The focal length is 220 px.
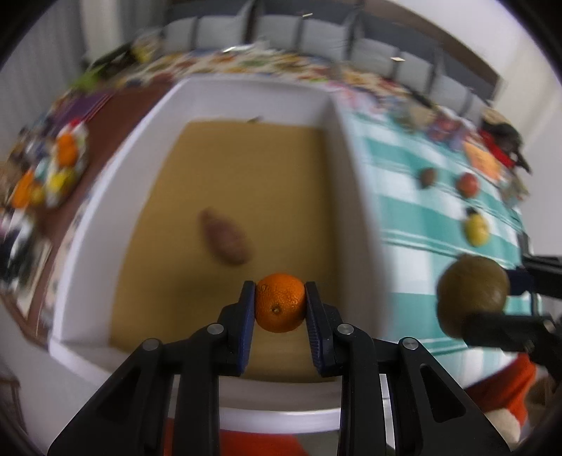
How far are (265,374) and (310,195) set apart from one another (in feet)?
0.816

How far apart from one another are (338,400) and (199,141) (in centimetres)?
42.3

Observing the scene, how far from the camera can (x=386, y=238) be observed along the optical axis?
305mm

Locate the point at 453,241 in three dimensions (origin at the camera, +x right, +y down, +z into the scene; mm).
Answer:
(342, 18, 321)

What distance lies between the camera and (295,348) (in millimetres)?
216

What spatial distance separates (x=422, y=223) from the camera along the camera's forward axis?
1.079ft

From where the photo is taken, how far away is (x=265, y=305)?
4.13 inches

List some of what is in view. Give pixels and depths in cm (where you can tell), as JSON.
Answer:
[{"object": "white tray", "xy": [105, 196], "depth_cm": 18.4}, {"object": "yellow fruit", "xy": [477, 226]}, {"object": "brown oval fruit", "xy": [227, 236], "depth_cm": 23.4}, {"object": "red fruit", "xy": [468, 185]}, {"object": "teal checked cloth", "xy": [404, 210], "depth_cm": 33.8}]

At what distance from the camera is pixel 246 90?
33.8 cm

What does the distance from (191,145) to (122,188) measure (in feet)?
0.562

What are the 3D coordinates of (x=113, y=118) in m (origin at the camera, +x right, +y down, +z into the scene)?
(-0.572, -0.396, 0.514)

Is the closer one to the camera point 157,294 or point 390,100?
point 157,294

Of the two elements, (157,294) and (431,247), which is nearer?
(157,294)

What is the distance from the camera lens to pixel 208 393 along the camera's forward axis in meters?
0.047

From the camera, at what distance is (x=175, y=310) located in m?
0.219

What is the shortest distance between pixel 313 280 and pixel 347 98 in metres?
0.450

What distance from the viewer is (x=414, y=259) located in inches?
11.53

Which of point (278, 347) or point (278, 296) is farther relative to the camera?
point (278, 347)
